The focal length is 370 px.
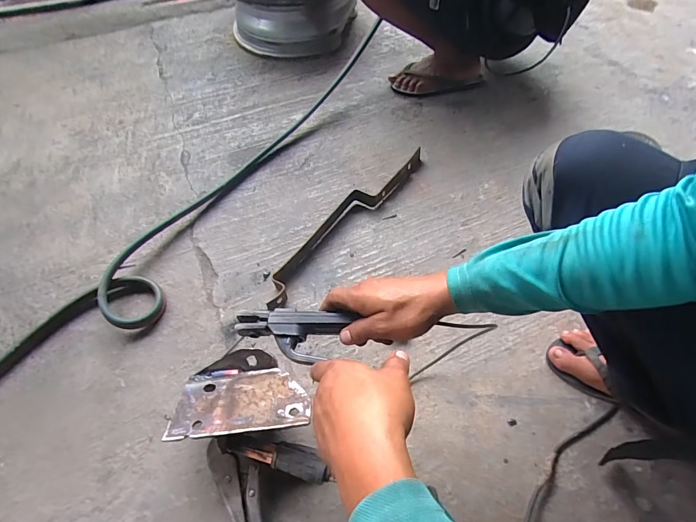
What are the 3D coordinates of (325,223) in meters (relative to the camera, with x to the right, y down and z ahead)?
(-0.047, -0.077, 0.772)

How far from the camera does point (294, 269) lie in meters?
0.714

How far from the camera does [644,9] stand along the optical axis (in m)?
1.244

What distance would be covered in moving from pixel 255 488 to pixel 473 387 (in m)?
0.347

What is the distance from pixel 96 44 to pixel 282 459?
4.482 ft

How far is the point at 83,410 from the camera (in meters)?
0.590

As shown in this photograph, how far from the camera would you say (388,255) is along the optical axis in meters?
0.727

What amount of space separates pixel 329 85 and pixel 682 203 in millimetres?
906

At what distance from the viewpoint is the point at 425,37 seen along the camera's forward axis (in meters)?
0.899

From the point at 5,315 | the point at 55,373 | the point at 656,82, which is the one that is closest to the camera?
the point at 55,373

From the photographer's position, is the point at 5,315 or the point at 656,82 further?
the point at 656,82

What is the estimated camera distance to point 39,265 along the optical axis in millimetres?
742

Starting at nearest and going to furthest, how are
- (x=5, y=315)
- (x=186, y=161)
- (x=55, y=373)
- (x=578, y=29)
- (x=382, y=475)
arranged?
(x=382, y=475), (x=55, y=373), (x=5, y=315), (x=186, y=161), (x=578, y=29)

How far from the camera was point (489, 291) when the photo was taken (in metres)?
0.351

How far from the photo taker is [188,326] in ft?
2.171

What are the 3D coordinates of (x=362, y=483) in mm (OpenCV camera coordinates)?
(9, 134, 224)

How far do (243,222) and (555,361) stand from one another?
2.072 ft

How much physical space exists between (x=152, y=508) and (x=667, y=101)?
1.421 m

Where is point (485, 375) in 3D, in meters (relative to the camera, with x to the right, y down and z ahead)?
(0.220, 0.184, 0.598)

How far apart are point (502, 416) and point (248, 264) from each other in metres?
0.513

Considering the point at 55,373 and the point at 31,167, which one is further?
the point at 31,167

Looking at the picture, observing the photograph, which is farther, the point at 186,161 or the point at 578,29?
the point at 578,29

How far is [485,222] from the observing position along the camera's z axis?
0.769 m
